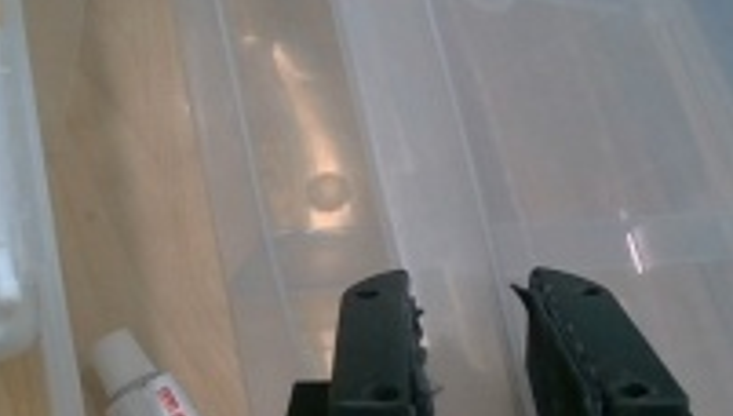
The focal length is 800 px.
> From where this photo was taken, how far away is the spot at [158, 392]? Measure in cm. Digits only.
21.7
> From where this photo was taken, how far away is the spot at [133, 151]? Measure in cm. Digits only.
28.0
> From where this photo was taken, how far away is the spot at [125, 330]? Measure in cm. Digits only.
24.8
> From where this photo was taken, how far away is the spot at [107, 209]? Measure in cm. Digits only.
26.6
> From where this photo was taken, how far away is the spot at [235, 293]? Measure in cm. Digits only.
26.7
